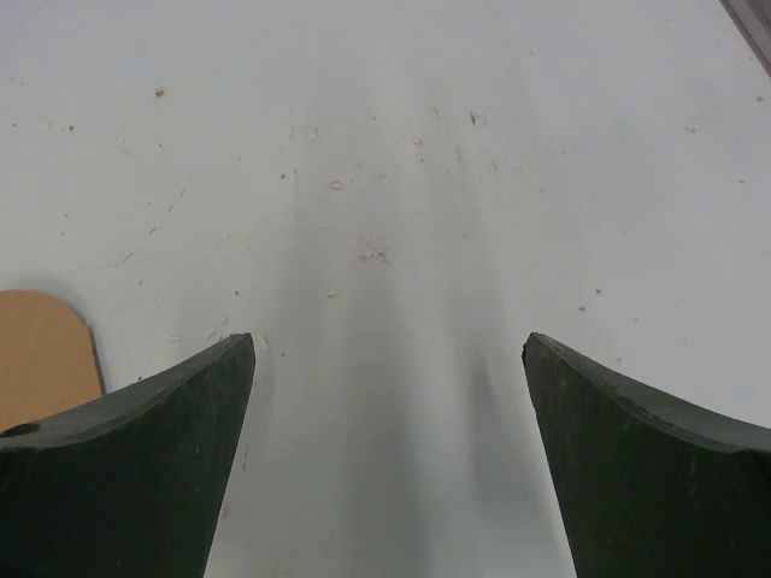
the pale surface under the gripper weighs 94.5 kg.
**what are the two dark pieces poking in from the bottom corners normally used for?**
they look like gripper fingers, which are used for grabbing and holding things.

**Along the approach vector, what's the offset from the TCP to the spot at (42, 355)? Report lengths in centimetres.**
The spot at (42, 355) is 3.6 centimetres ahead.

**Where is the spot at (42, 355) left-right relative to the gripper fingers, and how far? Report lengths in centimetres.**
Looks like 16.6 centimetres left.

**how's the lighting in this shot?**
it's soft and a bit dull, with faint shadowy streaks on the pale surface.

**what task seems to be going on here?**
it's not clear, since the gripper is just open over a pale surface with crumbs and nothing between its fingers.

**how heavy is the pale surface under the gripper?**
94.5 kg

